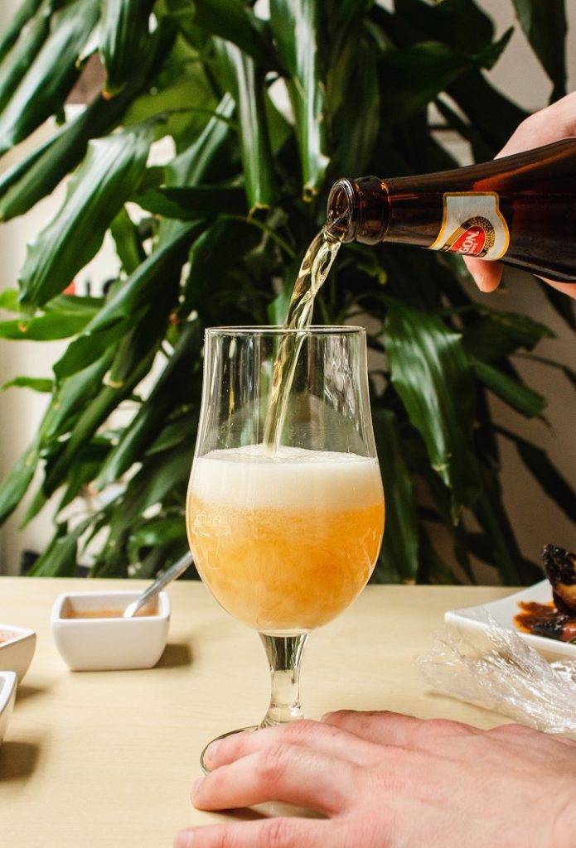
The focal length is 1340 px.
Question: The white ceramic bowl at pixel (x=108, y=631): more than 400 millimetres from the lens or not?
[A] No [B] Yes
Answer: [B] Yes

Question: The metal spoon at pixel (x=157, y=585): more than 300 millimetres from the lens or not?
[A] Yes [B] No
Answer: [A] Yes

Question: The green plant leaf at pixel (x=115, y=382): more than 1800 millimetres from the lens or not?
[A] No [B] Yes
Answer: [A] No

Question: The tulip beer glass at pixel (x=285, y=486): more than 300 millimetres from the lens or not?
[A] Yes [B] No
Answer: [A] Yes

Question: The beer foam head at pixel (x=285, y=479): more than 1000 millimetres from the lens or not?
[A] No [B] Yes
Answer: [A] No

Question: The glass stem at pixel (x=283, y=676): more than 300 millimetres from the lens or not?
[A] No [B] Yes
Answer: [B] Yes

